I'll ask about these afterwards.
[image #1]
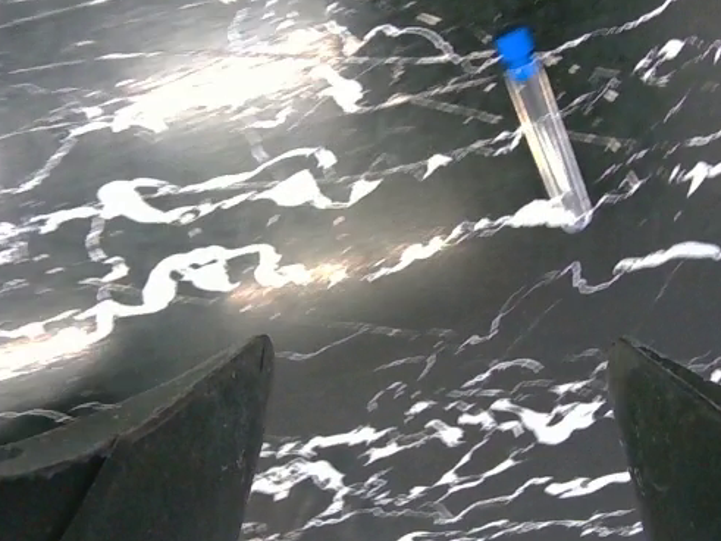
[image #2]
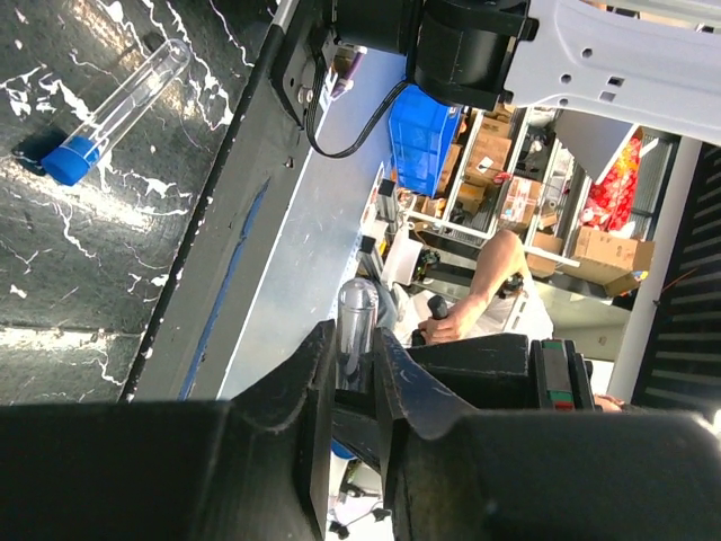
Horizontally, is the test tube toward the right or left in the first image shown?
right
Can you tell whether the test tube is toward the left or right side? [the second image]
left
